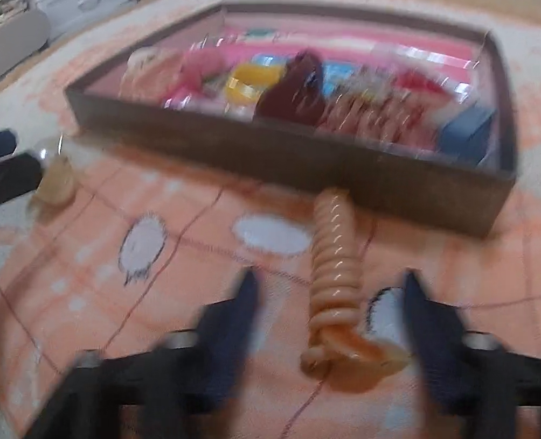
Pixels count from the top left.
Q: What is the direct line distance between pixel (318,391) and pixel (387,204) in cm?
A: About 8.4 centimeters
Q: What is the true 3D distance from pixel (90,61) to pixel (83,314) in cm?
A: About 38.8 centimeters
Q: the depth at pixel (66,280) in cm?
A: About 13.5 centimeters
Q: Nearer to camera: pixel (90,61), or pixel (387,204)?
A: Pixel (387,204)
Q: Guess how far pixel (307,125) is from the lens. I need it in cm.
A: About 16.7 centimeters
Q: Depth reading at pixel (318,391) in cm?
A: About 9.3 centimeters
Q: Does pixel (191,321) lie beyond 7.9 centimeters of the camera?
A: Yes
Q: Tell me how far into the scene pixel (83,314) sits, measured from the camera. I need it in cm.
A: About 12.2 centimeters
